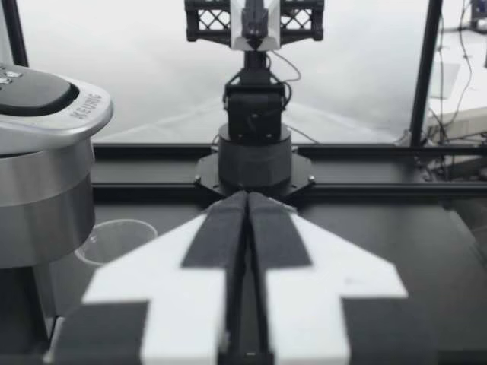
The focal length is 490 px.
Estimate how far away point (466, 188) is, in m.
0.81
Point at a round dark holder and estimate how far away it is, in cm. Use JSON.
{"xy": [268, 169], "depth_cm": 76.5}
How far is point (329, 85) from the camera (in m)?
0.99
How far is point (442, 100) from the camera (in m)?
1.02
